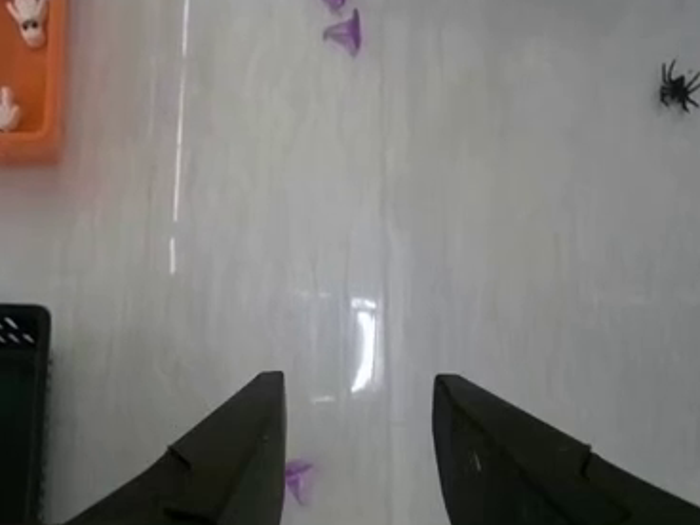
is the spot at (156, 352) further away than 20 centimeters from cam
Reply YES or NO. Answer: YES
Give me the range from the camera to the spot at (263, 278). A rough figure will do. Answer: Looks like 34 centimeters.
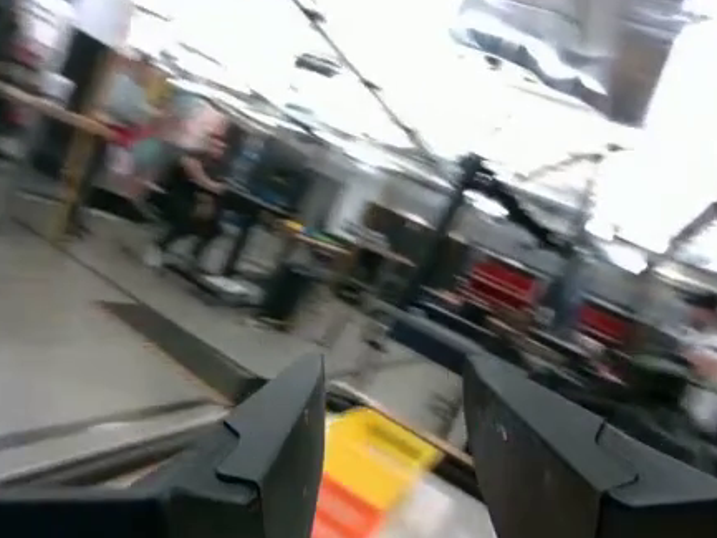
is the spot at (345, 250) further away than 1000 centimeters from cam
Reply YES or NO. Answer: NO
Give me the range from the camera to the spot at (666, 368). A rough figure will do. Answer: Looks like 64 centimeters.
